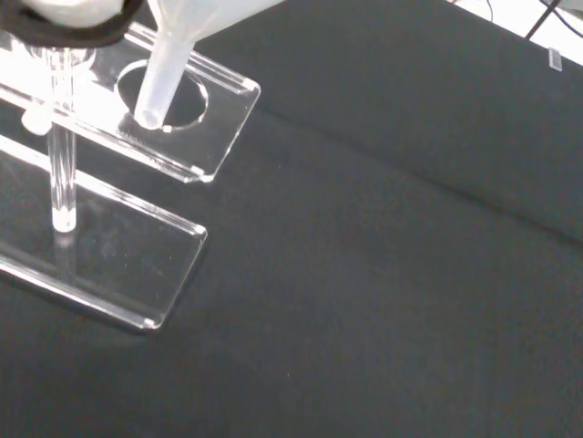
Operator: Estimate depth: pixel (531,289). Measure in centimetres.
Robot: 55.6cm.
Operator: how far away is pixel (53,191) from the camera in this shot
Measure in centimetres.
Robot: 39.9cm.
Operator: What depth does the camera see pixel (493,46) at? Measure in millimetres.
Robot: 758mm.
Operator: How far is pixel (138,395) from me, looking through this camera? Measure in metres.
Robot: 0.386m.
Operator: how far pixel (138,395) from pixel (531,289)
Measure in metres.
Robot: 0.385m.
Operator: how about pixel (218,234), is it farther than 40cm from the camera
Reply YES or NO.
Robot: YES.
